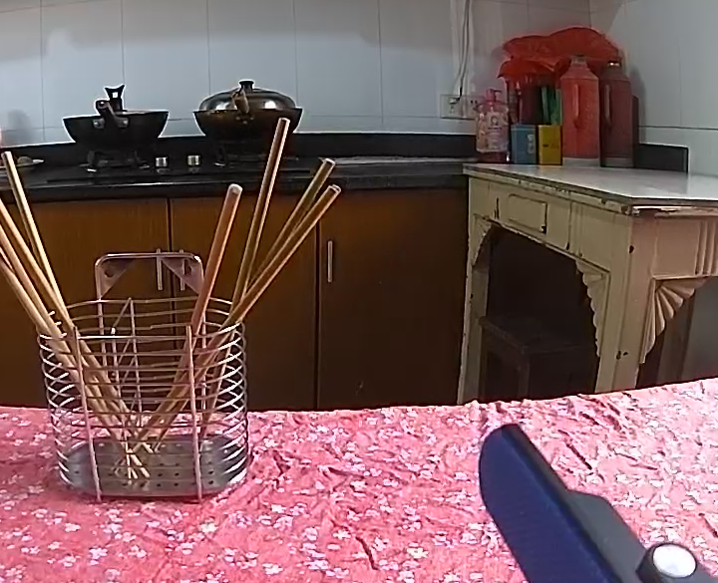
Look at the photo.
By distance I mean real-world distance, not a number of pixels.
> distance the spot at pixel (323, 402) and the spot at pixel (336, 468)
around 1.19 metres
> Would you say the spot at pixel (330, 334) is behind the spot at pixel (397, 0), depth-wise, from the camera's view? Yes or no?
no
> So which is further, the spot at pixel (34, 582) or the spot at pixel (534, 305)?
the spot at pixel (534, 305)
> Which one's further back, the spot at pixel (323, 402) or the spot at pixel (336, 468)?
the spot at pixel (323, 402)
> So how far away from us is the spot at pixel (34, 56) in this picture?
around 1.73 metres
